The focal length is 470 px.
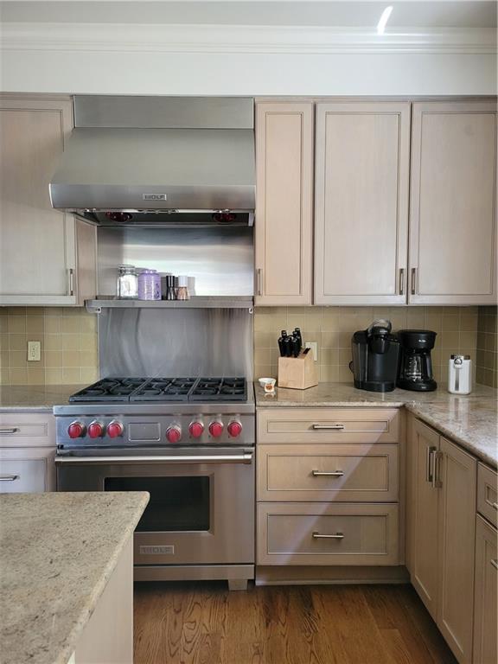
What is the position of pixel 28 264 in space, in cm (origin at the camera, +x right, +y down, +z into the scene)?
(-115, -35, 247)

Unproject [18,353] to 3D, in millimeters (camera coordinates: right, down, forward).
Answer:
(-1369, 126, 2812)

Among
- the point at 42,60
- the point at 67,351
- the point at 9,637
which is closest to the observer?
the point at 9,637

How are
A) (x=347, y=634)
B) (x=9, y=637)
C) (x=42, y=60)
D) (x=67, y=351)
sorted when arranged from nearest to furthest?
(x=9, y=637) < (x=347, y=634) < (x=42, y=60) < (x=67, y=351)

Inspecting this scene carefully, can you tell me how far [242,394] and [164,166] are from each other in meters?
1.16

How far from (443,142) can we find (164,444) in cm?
207

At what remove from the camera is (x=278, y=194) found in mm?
2459

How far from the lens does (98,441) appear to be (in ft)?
7.39

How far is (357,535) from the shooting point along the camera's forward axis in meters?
2.32

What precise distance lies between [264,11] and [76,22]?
3.03 feet

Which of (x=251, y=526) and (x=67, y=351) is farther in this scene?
(x=67, y=351)

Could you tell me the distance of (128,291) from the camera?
2.73 meters

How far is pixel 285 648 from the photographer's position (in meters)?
1.95

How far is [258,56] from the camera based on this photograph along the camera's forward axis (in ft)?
7.86

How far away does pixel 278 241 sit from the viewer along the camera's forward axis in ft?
8.11

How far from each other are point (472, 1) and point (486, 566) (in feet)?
7.62

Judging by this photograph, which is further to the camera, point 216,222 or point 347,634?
point 216,222

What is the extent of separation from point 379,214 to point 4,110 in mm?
1996

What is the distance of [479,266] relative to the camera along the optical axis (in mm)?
2480

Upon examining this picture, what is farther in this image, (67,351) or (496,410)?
(67,351)

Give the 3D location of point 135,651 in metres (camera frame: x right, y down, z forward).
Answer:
(-0.46, 1.30, 1.93)

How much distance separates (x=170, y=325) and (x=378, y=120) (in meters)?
1.59

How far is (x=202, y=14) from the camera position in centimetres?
226
